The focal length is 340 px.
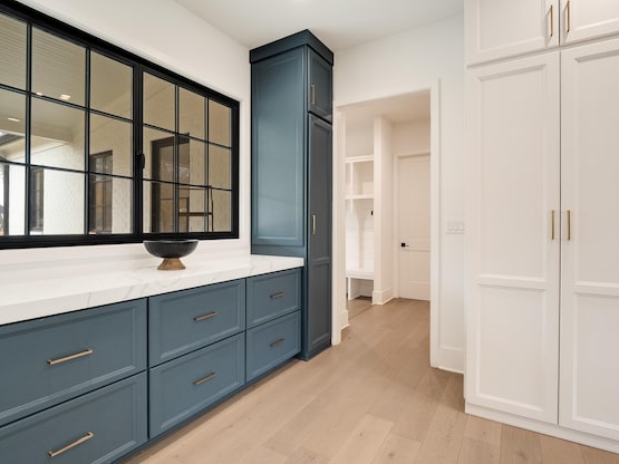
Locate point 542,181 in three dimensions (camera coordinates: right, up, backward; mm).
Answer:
(1250, 274, -1920)

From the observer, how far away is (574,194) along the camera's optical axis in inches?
73.1

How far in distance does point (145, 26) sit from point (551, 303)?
297 cm

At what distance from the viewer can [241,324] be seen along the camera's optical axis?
222cm

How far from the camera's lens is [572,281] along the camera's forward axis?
1.86m

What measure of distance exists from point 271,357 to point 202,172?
5.13ft

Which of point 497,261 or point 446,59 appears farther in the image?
point 446,59

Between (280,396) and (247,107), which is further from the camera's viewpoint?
(247,107)

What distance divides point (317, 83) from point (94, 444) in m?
2.86

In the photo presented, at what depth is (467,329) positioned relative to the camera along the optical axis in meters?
2.11

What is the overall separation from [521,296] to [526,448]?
2.52ft

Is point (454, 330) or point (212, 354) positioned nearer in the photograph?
point (212, 354)

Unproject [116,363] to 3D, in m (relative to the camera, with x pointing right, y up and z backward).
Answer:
(-0.87, -0.59, -1.50)

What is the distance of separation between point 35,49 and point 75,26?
0.26 meters

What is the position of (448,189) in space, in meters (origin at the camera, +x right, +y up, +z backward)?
(1.09, 0.34, -2.77)

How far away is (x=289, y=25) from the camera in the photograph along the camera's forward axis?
2.77 metres

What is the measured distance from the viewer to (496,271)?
2.03m

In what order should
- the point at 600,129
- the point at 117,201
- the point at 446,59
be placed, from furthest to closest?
the point at 446,59, the point at 117,201, the point at 600,129

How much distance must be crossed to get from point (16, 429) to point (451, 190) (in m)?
2.86

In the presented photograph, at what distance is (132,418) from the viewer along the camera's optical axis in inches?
62.0

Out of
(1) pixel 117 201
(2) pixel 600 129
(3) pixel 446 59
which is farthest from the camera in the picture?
(3) pixel 446 59

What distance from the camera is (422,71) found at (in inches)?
113

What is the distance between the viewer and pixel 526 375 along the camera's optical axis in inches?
77.9
